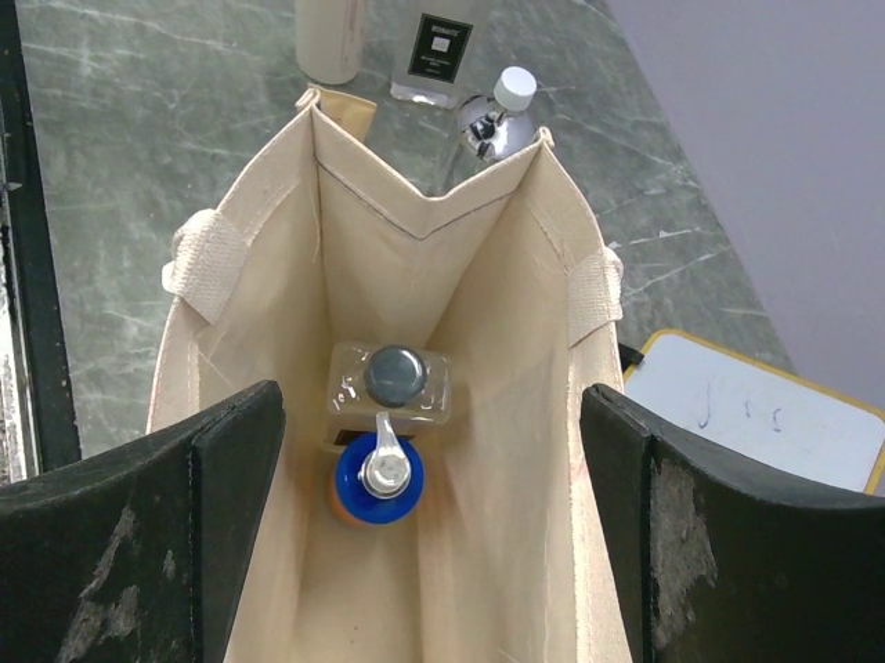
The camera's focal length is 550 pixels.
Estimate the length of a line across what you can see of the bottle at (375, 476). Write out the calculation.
True size ≈ 5.5 cm
Edge pixels: (345, 449), (411, 510)
Size in the image = √((411 - 345)² + (510 - 449)²) = 90 px
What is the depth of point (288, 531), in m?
0.39
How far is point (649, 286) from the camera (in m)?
0.61
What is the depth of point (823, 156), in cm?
54.7
